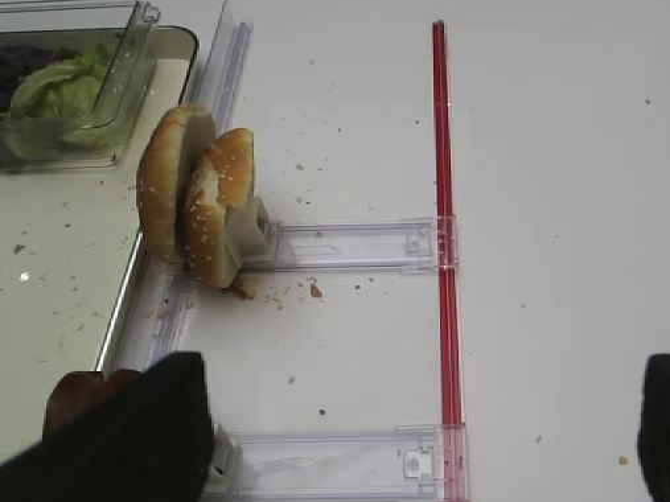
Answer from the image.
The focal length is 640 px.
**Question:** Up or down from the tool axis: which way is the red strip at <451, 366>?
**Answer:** Down.

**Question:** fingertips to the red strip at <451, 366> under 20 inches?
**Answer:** Yes.

